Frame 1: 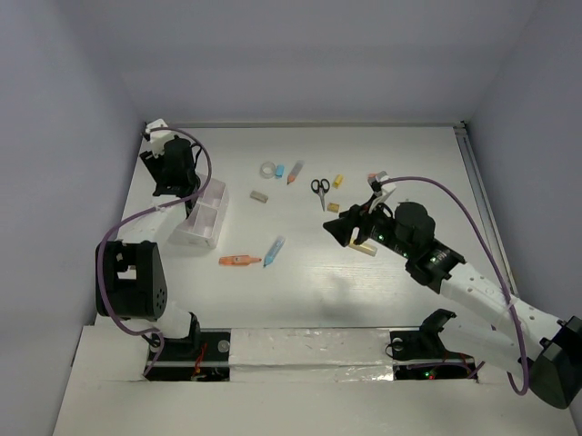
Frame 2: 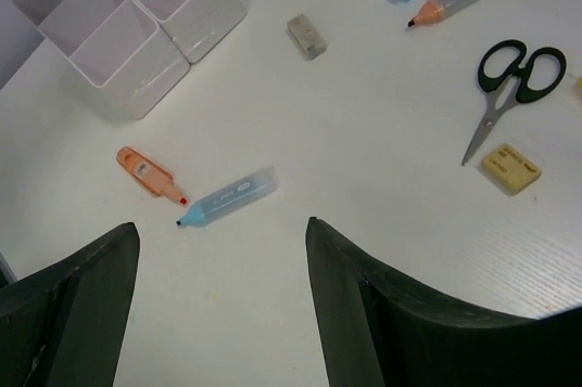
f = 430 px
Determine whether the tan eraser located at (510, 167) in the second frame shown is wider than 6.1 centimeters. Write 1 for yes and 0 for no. 0
